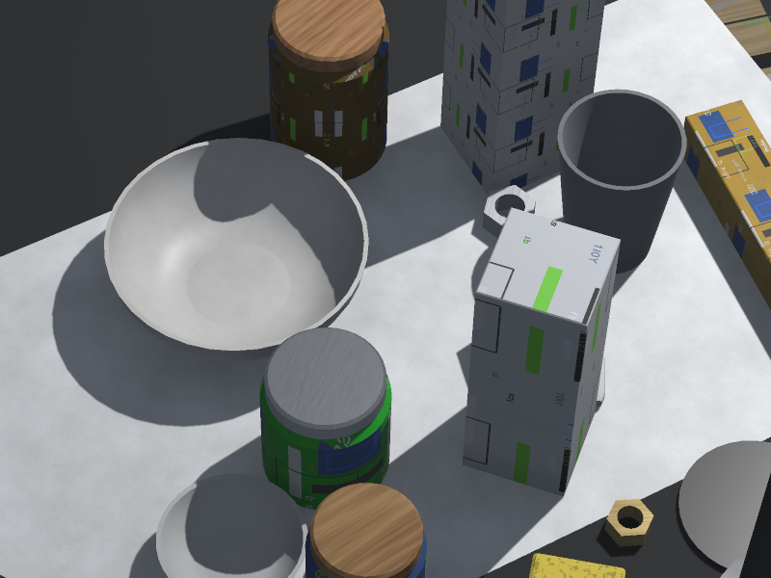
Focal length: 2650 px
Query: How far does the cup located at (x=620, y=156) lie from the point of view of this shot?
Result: 5.8 ft
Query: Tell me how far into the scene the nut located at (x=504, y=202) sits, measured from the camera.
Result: 5.9 ft
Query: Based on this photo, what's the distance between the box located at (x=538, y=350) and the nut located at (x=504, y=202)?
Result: 0.9 ft
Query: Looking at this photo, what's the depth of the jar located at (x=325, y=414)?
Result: 5.2 ft
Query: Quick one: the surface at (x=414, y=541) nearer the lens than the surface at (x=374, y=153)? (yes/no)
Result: yes
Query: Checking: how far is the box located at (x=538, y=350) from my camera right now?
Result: 5.1 ft
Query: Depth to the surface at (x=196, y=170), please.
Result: 5.8 ft
